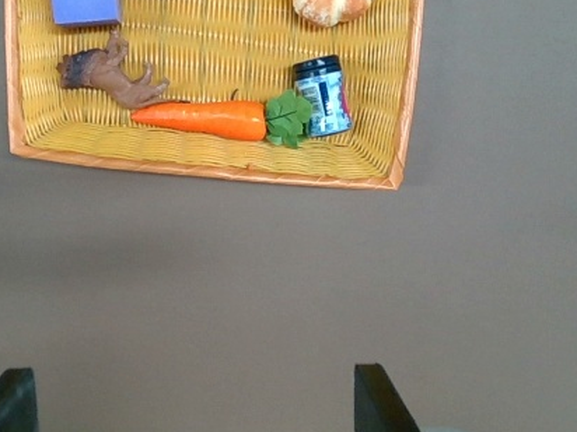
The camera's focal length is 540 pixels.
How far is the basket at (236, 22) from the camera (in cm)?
51.3
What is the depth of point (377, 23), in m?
0.564
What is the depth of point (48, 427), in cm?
63.7
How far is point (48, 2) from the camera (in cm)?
54.8
